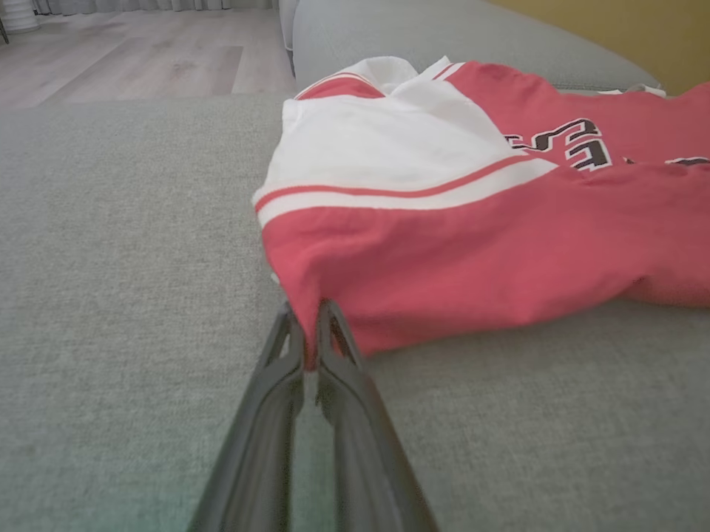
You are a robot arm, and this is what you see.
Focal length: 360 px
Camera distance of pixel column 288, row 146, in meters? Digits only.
0.169

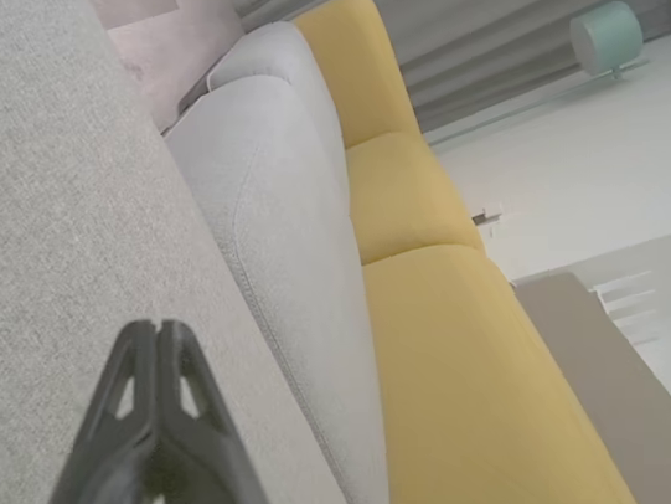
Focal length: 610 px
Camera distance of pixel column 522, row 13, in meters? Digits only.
3.613

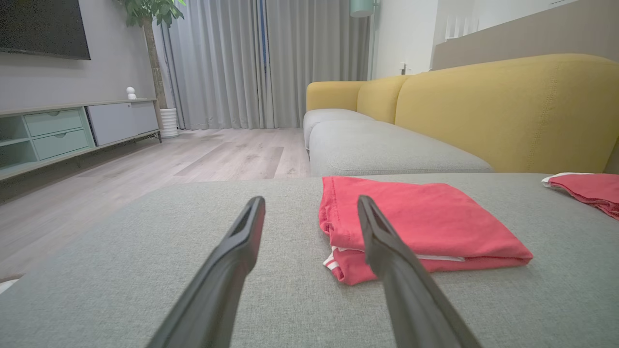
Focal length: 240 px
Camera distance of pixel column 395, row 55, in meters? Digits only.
2.432

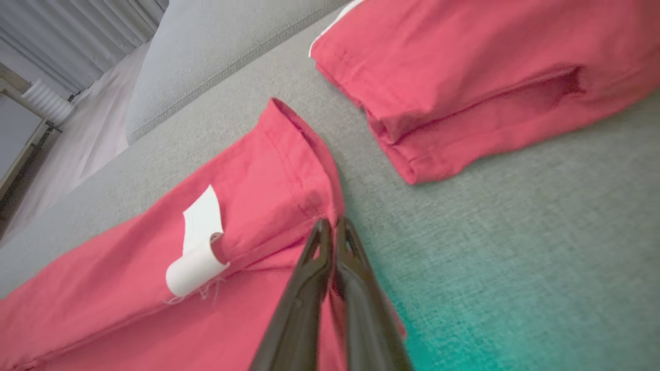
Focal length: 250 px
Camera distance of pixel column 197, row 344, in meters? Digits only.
0.123

